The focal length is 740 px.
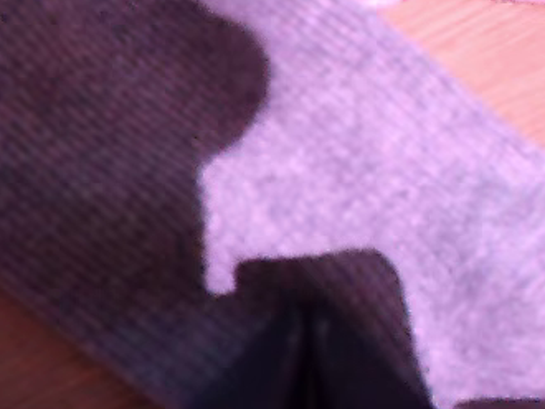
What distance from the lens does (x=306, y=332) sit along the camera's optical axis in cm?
12.1

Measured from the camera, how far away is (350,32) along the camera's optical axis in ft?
0.44

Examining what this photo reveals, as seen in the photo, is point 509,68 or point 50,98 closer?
point 50,98

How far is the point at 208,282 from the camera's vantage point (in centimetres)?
13.0

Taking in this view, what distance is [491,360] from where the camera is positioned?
13.8 centimetres

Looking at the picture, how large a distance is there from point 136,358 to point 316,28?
0.216ft

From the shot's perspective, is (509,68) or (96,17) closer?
(96,17)

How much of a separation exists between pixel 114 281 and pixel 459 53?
81 millimetres

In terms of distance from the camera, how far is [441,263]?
0.446 feet

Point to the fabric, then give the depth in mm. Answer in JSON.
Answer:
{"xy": [403, 173], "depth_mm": 135}

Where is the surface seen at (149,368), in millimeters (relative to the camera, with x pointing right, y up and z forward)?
(-20, -27, 126)

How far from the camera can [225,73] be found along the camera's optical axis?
0.13 m

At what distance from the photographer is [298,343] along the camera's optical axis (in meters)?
0.12

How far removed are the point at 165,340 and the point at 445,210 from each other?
2.15 inches

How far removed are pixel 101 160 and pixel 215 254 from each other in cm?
2.5

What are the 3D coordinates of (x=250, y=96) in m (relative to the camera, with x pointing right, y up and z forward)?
(-0.004, 0.020, 0.134)

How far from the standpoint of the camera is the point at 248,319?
0.429 feet
